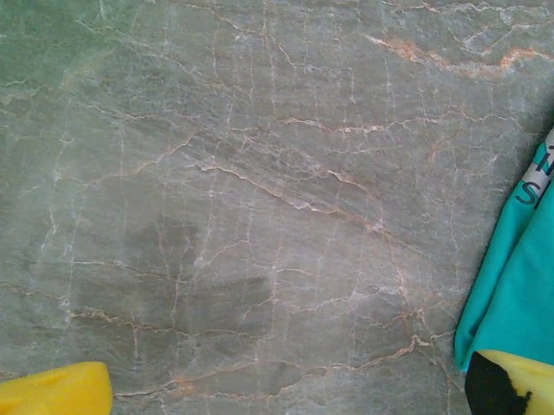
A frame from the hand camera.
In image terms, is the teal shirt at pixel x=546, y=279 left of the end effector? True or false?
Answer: false
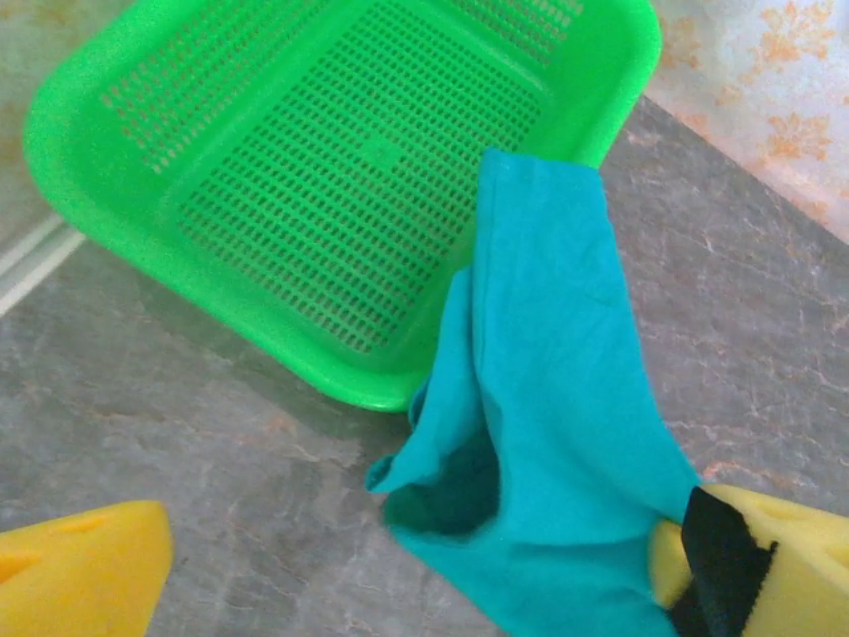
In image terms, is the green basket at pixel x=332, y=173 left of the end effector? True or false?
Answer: true
